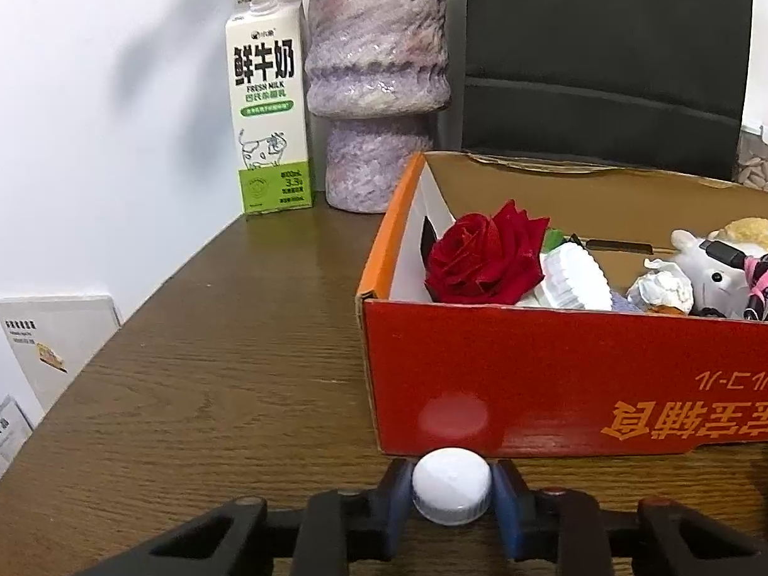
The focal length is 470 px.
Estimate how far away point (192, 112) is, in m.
0.457
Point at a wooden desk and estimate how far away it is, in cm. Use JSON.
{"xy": [206, 344], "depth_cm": 24.9}
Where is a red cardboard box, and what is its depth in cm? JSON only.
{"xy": [584, 375], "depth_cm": 15.3}
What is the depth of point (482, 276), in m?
0.183
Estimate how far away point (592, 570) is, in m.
0.070
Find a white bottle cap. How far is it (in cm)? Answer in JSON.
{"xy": [452, 498], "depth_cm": 14.9}
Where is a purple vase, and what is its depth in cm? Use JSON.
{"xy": [376, 79], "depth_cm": 33.2}
